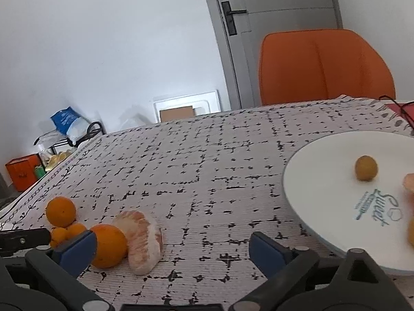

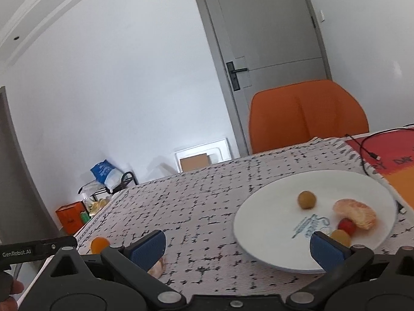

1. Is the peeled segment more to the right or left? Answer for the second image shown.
Right.
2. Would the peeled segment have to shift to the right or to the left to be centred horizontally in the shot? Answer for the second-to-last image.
Right.
